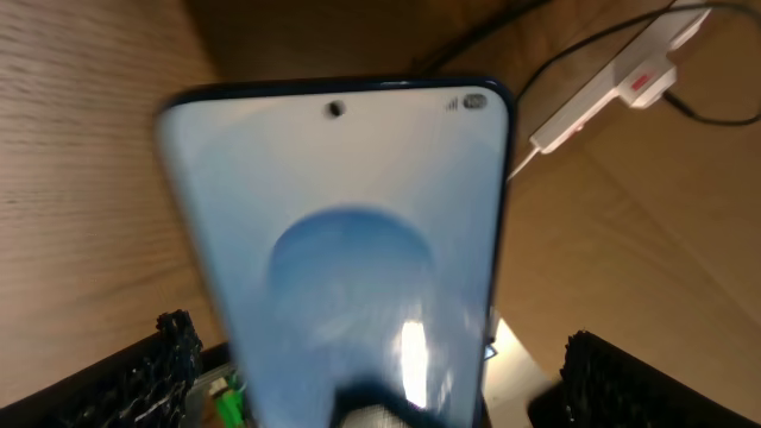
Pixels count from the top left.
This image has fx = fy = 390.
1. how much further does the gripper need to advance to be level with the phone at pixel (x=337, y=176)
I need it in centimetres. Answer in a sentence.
In the pointing direction, the distance still to close between the jaws and the phone at pixel (x=337, y=176) is 1.3cm.
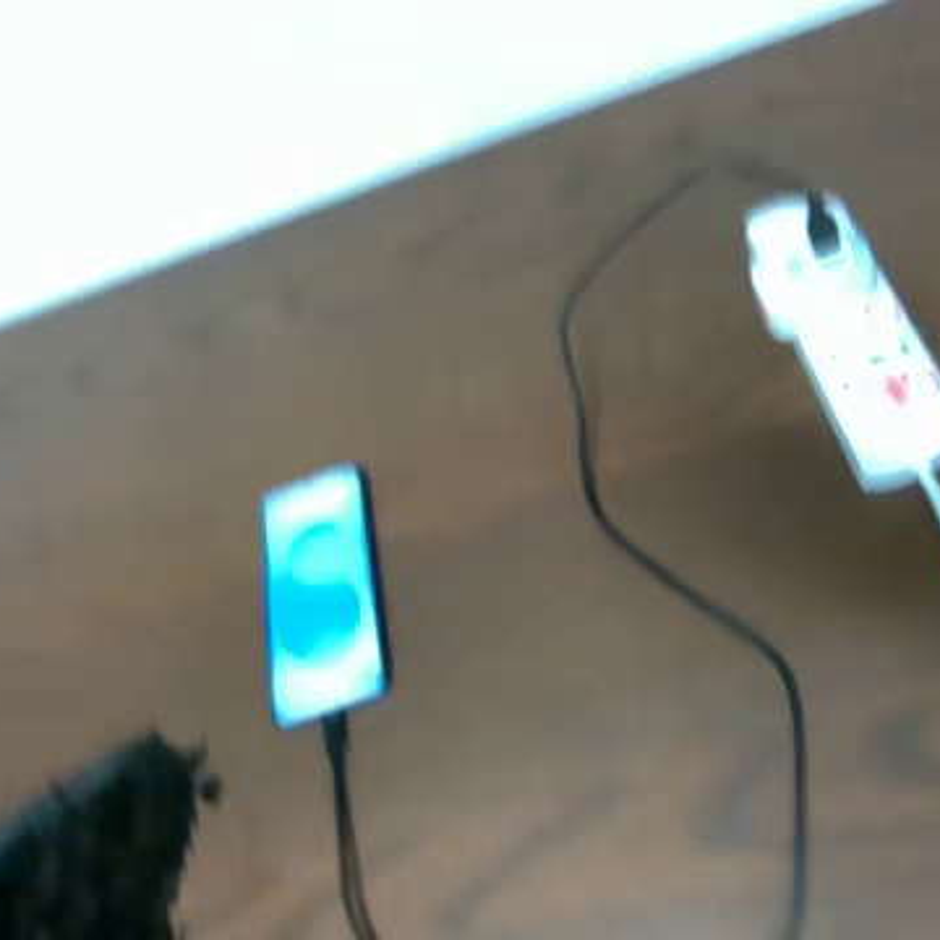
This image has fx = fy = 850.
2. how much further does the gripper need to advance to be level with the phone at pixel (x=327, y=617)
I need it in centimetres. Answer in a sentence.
In the pointing direction, the distance still to close between the jaws and the phone at pixel (x=327, y=617) is 35.5cm.
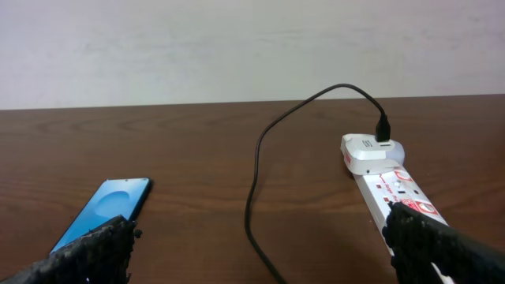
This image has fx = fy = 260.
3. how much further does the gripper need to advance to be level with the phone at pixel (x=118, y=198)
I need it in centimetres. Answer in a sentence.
In the pointing direction, the distance still to close between the jaws and the phone at pixel (x=118, y=198) is 20.6cm.
